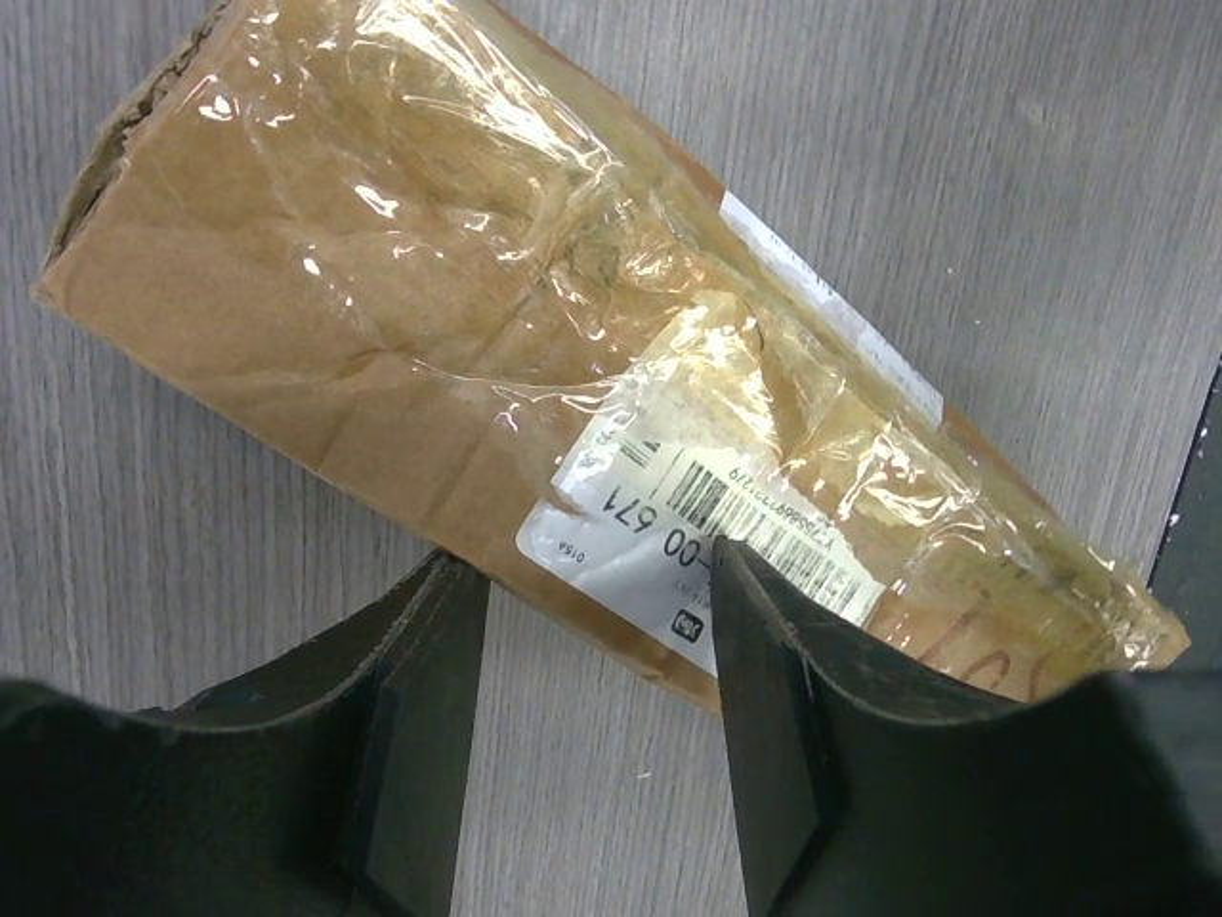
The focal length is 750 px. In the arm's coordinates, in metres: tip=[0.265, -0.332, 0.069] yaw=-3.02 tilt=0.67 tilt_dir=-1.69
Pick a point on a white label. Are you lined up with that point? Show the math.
White label: at (652, 501)
Going straight down, the gripper lands at: (595, 554)
Gap right in the picture ≈ 0.009 m
Gap up in the picture ≈ 0.012 m
Picture right, in the arm's axes = (cos(yaw), sin(yaw)) = (cos(-3.02), sin(-3.02)) = (-0.993, -0.121)
Picture up, in the arm's axes = (-sin(yaw), cos(yaw)) = (0.121, -0.993)
Move = gap right × picture right + gap up × picture up = 0.009 × (-0.993, -0.121) + 0.012 × (0.121, -0.993) = (-0.007, -0.013) m
New position = tip + move = (0.265, -0.332) + (-0.007, -0.013) = (0.258, -0.345) m
Distance to move = √((-0.007)² + (-0.013)²) = 0.015 m
Lined up (within 0.02 m)? 0.015 < 0.02, so yes
